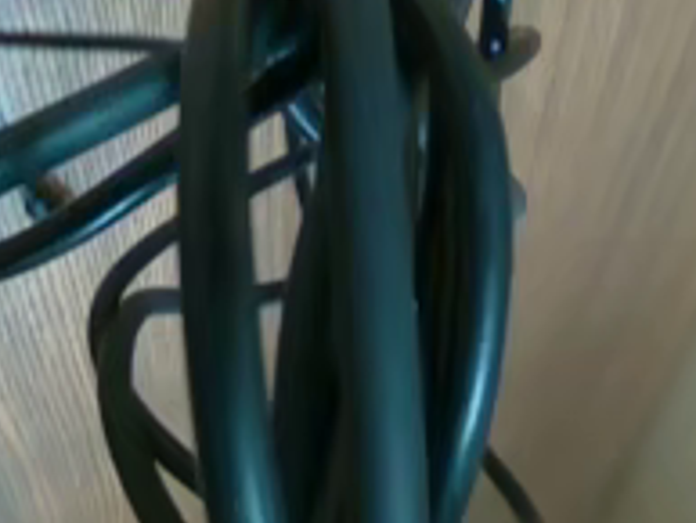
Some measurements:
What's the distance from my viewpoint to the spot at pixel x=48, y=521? 453 mm.
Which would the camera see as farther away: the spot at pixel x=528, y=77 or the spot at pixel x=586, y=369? The spot at pixel x=586, y=369.
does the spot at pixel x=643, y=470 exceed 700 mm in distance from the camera Yes.
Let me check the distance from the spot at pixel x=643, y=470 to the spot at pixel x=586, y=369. 232 mm.
